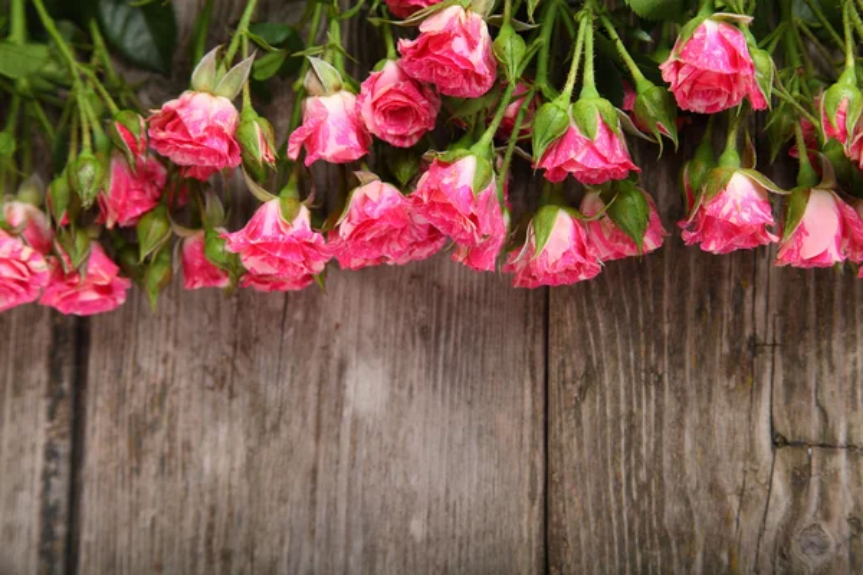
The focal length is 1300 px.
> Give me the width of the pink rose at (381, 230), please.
Somewhere near 37 mm.
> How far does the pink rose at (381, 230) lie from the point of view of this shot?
Approximately 431 mm.
